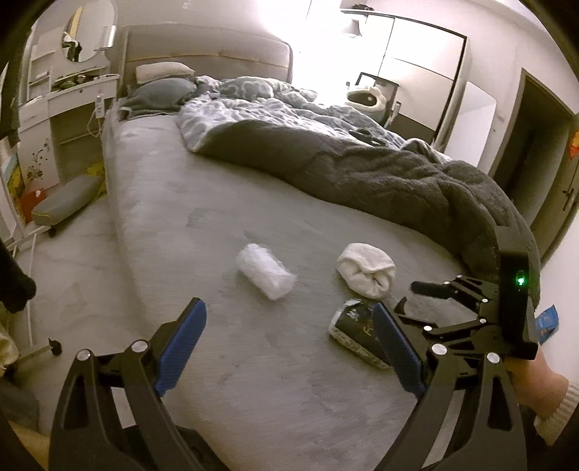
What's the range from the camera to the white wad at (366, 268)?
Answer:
~0.240 m.
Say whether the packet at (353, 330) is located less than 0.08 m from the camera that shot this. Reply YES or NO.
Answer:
NO.
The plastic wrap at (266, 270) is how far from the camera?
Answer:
~0.216 m.
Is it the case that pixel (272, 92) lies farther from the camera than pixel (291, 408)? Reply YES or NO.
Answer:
YES.
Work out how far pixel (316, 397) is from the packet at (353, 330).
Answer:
~0.070 m.
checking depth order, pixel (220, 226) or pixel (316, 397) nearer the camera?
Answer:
Pixel (316, 397).
